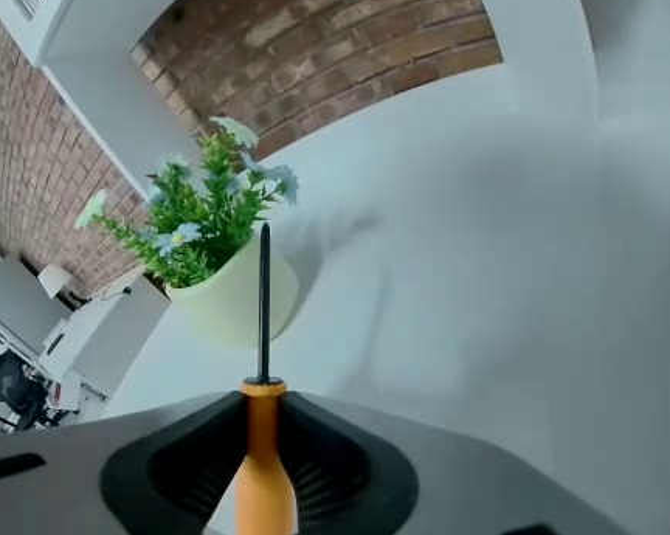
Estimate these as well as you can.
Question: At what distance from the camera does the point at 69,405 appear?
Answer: 67.1 cm.

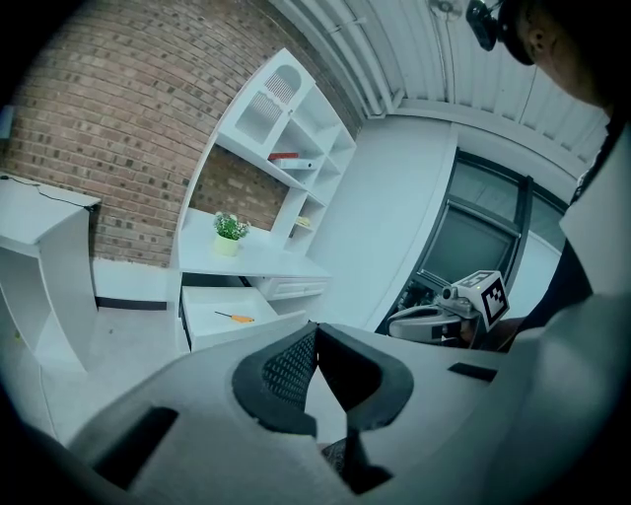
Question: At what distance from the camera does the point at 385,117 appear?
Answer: 140.5 cm.

